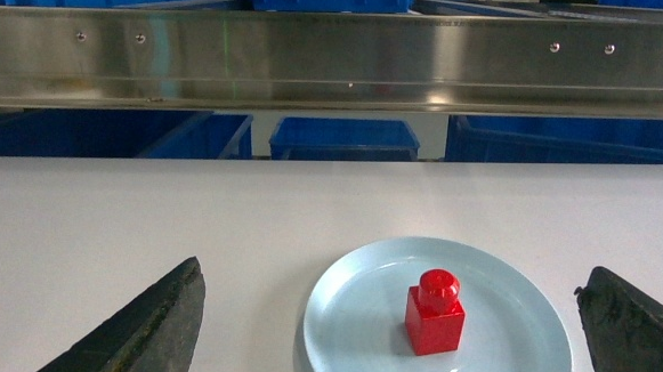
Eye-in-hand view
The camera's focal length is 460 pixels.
If this photo were flipped left to right, which half would the red plastic block at x=436, y=314 appear in, right or left?

Left.

Are both of these false from the camera's view: 'the red plastic block at x=436, y=314 is right of the gripper' and 'the gripper is left of the red plastic block at x=436, y=314'?

No.

